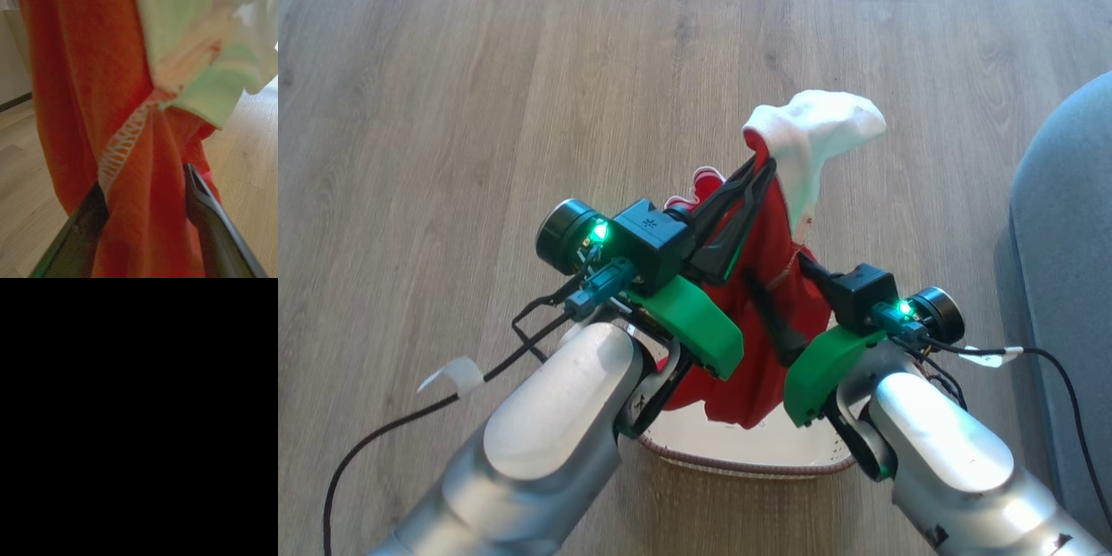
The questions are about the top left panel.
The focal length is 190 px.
Which object, the spot at pixel (x=250, y=129) or the spot at pixel (x=12, y=35), has more distance to the camera?
The spot at pixel (x=12, y=35)
Give me the range from the camera to the spot at pixel (x=272, y=193). I need it in cm. Round it.
About 61 centimetres
Find which of the spot at pixel (x=269, y=164) and the spot at pixel (x=276, y=99) lies farther from the camera.
The spot at pixel (x=276, y=99)
how far the spot at pixel (x=276, y=99) from the spot at pixel (x=7, y=136)
I need it in cm. Round it.
About 153 centimetres
Is the spot at pixel (x=7, y=136) at less than 40 centimetres from the camera? Write 1 for yes and 0 for no.
0
depth from camera for the spot at pixel (x=255, y=130)
I need it in cm. Round it.
About 88 centimetres
